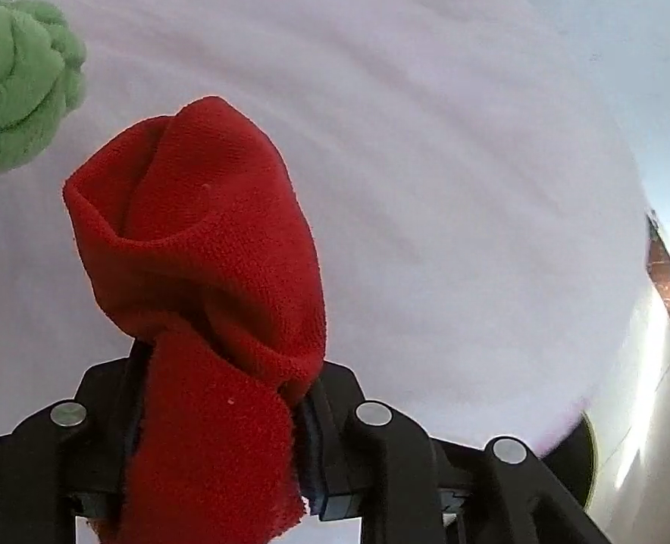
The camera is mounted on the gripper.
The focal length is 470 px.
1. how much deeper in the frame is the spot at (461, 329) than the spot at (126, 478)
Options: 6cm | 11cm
11cm
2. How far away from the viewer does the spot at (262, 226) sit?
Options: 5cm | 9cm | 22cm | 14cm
9cm
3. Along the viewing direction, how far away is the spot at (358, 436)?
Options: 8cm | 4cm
8cm
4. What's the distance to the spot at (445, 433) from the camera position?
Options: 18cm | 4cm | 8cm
18cm
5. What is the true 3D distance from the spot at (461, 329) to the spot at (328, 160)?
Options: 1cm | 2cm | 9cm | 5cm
9cm
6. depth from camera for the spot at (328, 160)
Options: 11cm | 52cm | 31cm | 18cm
18cm
